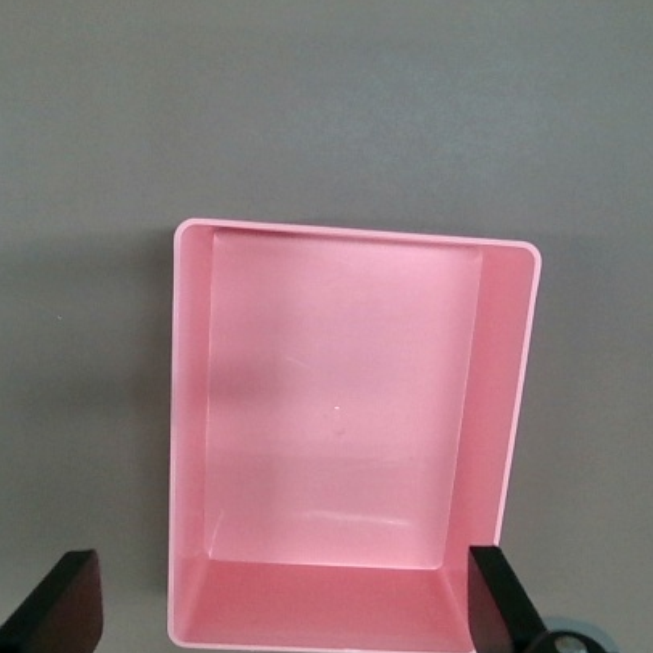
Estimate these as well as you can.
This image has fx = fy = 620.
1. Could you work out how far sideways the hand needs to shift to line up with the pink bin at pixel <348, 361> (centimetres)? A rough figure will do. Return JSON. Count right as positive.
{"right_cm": 3}
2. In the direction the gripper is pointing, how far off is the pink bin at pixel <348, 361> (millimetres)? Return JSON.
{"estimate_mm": 361}
